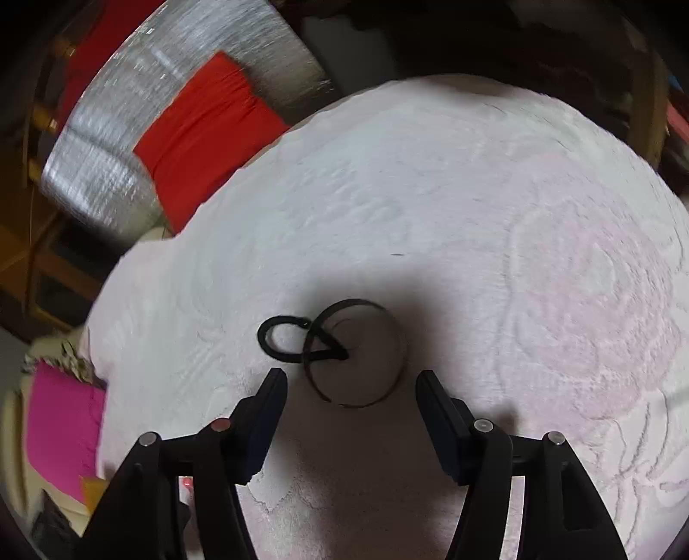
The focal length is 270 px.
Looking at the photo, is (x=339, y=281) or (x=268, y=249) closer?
(x=339, y=281)

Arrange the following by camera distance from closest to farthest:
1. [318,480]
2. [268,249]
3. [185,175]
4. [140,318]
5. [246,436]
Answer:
[246,436] → [318,480] → [268,249] → [140,318] → [185,175]

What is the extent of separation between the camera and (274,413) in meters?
0.09

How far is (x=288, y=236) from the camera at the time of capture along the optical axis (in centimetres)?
22.2

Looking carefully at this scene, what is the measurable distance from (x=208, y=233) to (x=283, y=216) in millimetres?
168

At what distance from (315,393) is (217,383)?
9.5 cm

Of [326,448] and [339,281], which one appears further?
[339,281]

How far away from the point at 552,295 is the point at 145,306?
0.55 metres

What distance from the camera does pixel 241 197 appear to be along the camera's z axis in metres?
0.33

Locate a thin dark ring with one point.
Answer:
(357, 353)

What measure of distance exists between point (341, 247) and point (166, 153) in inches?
27.54

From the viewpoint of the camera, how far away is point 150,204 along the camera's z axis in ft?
2.33

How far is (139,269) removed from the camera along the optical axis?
0.44 metres

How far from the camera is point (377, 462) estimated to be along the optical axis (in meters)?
0.11

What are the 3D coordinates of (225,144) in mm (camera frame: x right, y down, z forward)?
(-290, -374, 496)

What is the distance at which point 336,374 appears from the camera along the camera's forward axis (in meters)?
0.14

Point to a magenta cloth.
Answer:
(60, 420)

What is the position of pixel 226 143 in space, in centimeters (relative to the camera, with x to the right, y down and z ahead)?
(-28.8, -37.7, 49.5)

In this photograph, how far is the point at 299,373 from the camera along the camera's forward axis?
0.515ft
